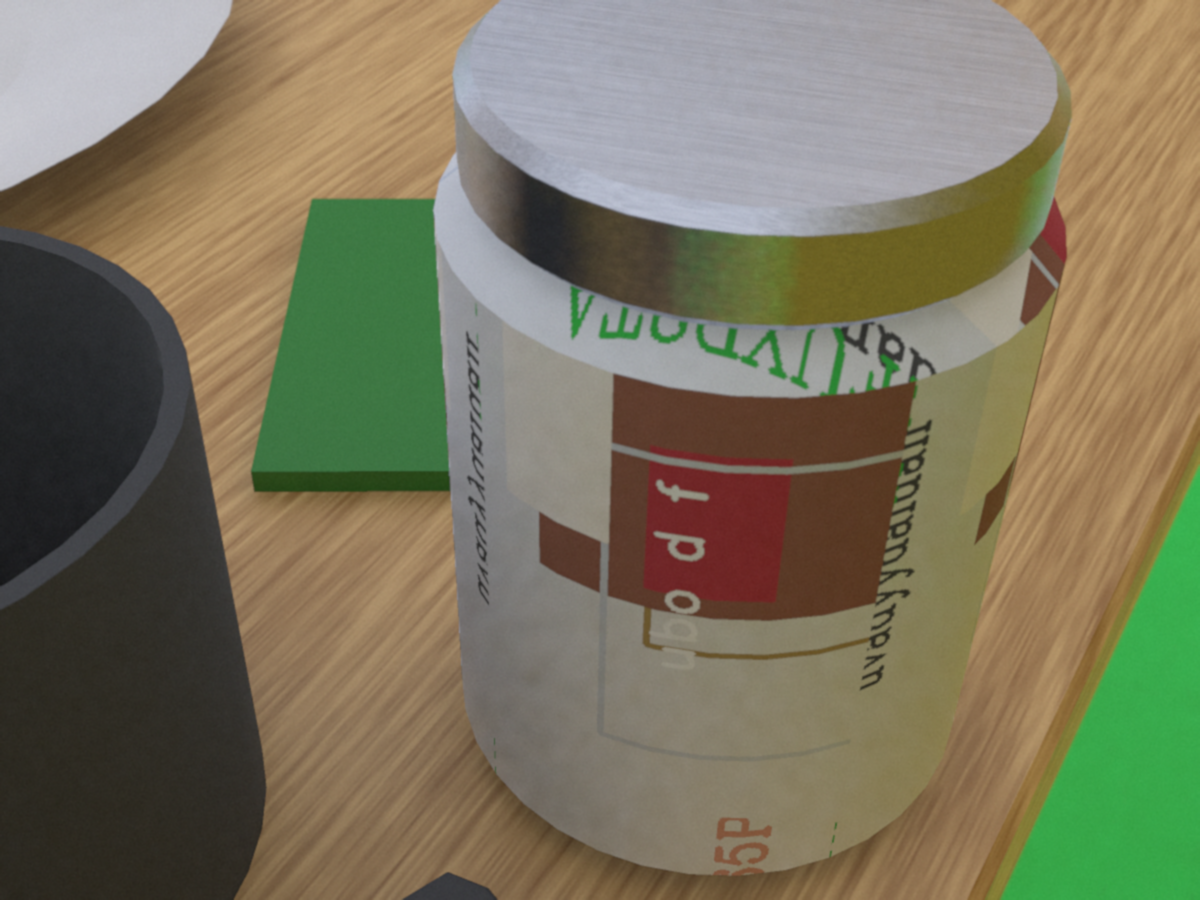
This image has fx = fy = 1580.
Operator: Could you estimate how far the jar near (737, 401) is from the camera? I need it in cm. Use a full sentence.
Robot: The depth at the jar near (737, 401) is 17 centimeters.
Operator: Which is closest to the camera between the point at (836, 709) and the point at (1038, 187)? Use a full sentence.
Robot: Comparing the point at (836, 709) with the point at (1038, 187), the nearer to the camera is the point at (1038, 187).
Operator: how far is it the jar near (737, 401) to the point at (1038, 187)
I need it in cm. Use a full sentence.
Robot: As the crow flies, the jar near (737, 401) to the point at (1038, 187) is 4 centimeters.
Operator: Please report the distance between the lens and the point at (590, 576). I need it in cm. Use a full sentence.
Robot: The camera sees the point at (590, 576) at a depth of 19 centimeters.
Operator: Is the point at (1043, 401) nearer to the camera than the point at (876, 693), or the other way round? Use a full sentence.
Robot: Between the point at (876, 693) and the point at (1043, 401), the one more in the foreground is the point at (876, 693).
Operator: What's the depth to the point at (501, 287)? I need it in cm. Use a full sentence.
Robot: Looking through the camera, the point at (501, 287) is about 18 centimeters away.
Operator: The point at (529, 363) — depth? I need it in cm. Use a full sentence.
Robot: Relative to the camera, the point at (529, 363) sits at a depth of 18 centimeters.
